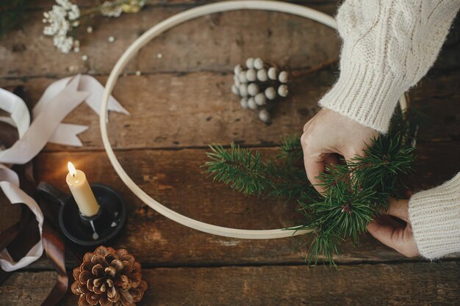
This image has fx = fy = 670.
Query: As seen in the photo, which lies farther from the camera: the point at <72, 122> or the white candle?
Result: the point at <72, 122>
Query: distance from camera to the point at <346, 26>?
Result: 76.7 cm
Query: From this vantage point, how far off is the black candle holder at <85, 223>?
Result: 81.2 cm
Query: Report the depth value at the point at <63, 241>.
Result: 80.6 cm
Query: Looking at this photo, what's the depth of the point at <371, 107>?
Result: 73.1 cm
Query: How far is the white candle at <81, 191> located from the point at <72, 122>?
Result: 18.8 cm
